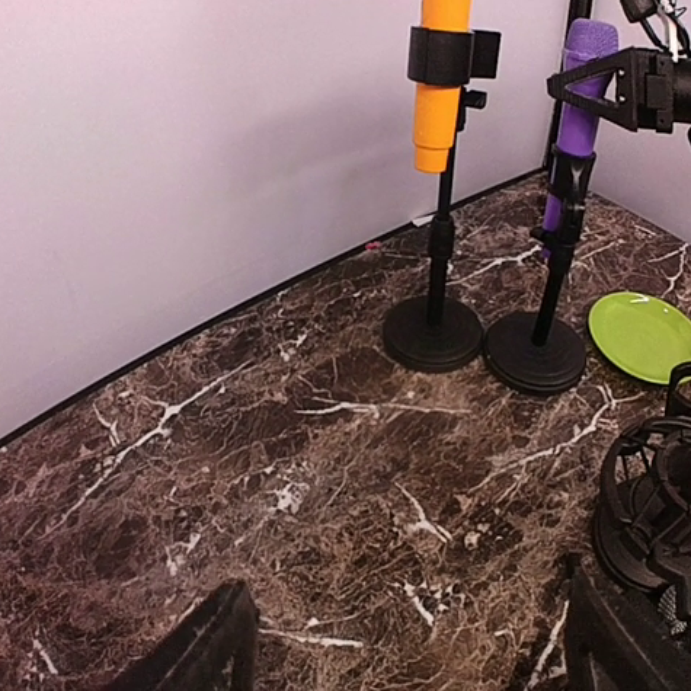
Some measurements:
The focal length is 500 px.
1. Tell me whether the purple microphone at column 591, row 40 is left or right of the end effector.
Right.
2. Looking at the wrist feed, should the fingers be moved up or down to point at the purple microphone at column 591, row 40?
Up.
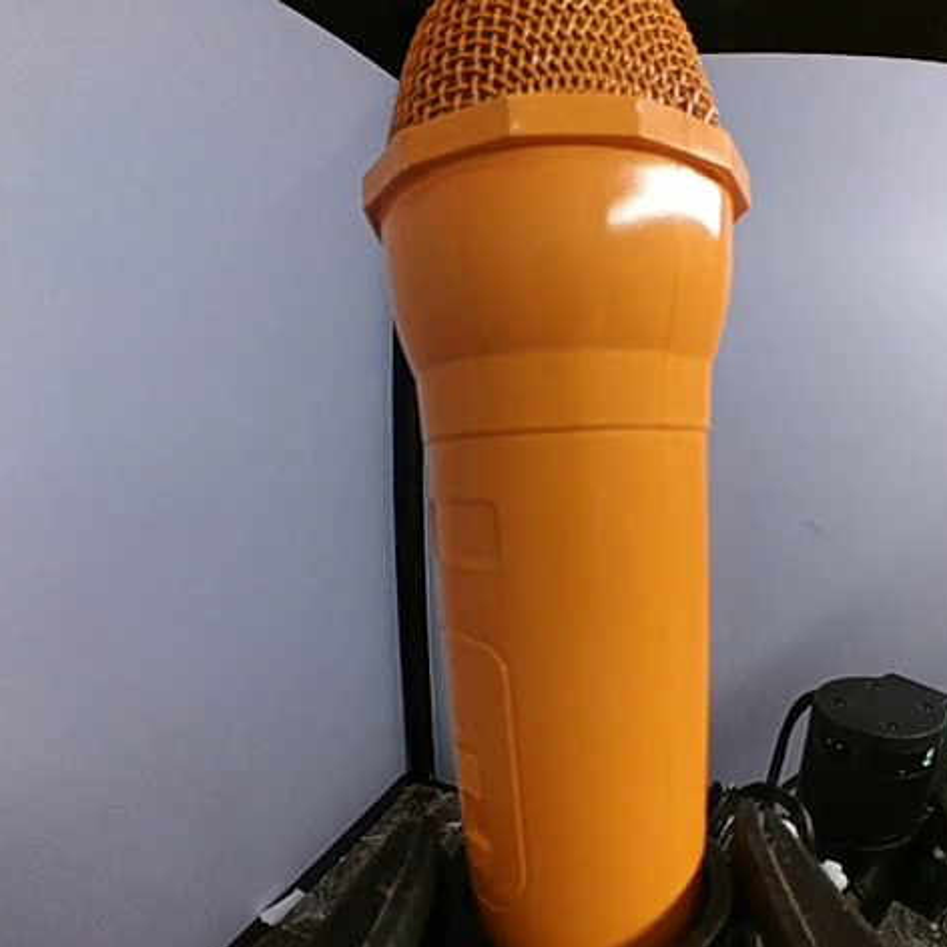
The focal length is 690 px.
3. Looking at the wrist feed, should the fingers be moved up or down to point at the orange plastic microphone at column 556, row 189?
Up.
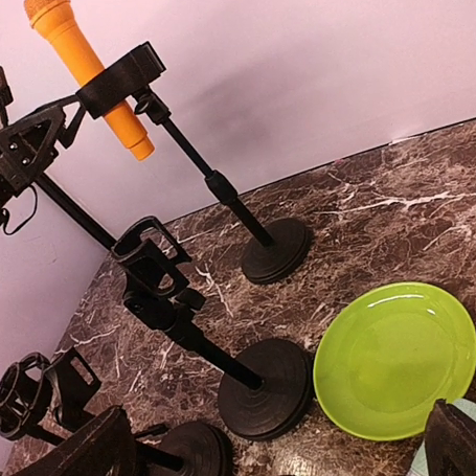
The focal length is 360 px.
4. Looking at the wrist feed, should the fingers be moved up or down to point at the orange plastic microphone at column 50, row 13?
Up.
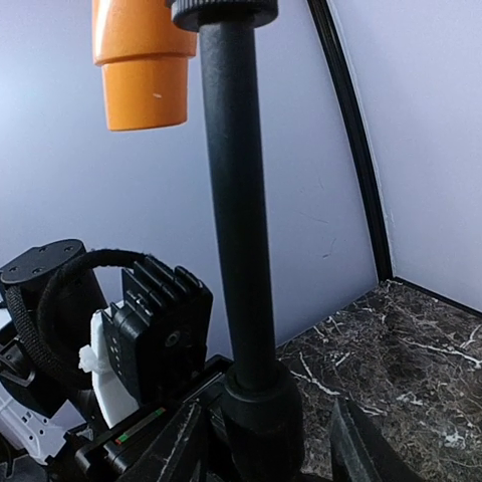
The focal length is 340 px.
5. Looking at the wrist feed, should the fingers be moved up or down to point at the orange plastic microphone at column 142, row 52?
Up.
